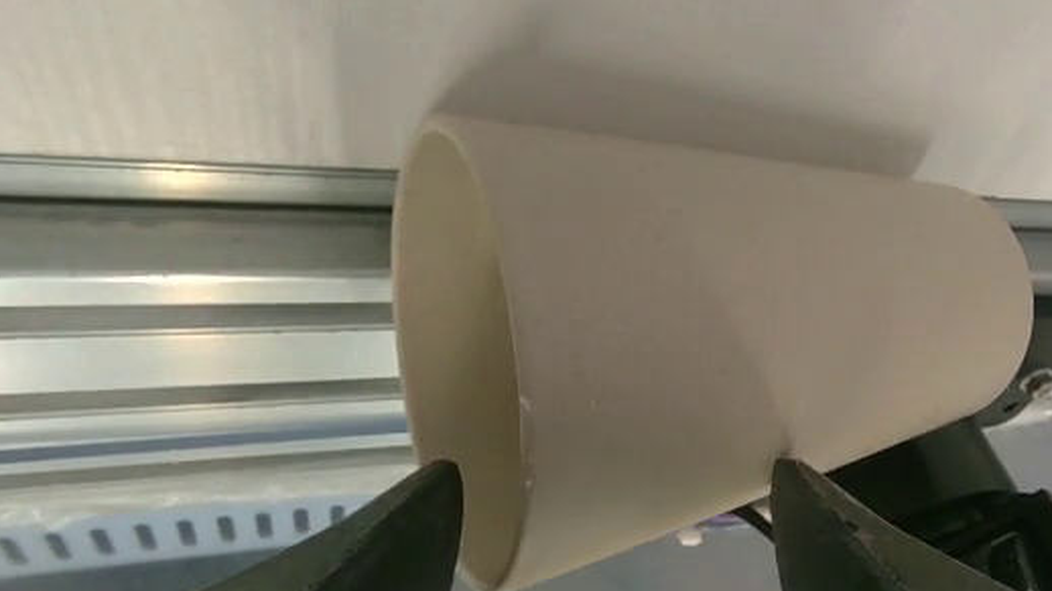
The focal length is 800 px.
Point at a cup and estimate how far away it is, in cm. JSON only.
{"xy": [695, 352], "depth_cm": 12.1}
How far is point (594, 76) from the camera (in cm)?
15.7
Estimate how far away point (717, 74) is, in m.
0.164
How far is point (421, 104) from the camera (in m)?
0.153
